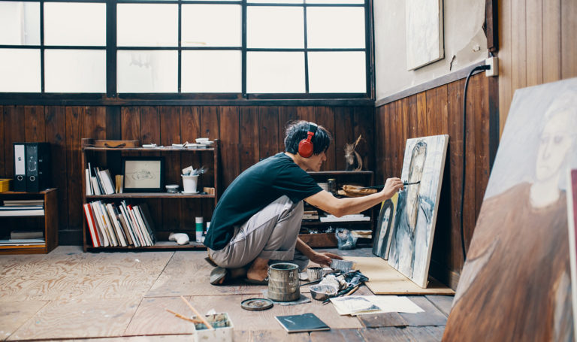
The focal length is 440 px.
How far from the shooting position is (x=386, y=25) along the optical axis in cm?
375

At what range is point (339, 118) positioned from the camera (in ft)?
13.3

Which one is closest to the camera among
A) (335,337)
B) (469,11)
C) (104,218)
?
(335,337)

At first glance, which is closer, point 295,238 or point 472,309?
point 472,309

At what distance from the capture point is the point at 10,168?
3885mm

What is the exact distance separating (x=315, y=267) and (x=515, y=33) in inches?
63.9

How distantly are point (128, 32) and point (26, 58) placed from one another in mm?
919

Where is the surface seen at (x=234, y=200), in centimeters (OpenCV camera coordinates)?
(-32, 17, 263)

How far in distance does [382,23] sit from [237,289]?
2.61m

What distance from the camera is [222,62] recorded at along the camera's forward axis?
408cm

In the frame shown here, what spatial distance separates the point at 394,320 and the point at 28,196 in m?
3.36

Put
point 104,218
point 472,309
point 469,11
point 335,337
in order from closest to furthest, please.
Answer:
1. point 472,309
2. point 335,337
3. point 469,11
4. point 104,218

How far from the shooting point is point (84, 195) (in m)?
3.64

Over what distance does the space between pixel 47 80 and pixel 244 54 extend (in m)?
1.77

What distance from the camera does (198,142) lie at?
3770mm

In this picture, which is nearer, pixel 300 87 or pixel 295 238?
pixel 295 238

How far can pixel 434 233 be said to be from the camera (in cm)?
273

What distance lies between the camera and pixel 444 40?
268 centimetres

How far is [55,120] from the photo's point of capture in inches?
155

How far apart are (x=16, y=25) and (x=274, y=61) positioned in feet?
7.59

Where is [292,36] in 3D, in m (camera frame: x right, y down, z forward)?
(0.04, -1.25, 4.12)

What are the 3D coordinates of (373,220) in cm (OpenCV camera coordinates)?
(71, 41, 372)

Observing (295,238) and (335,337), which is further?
(295,238)
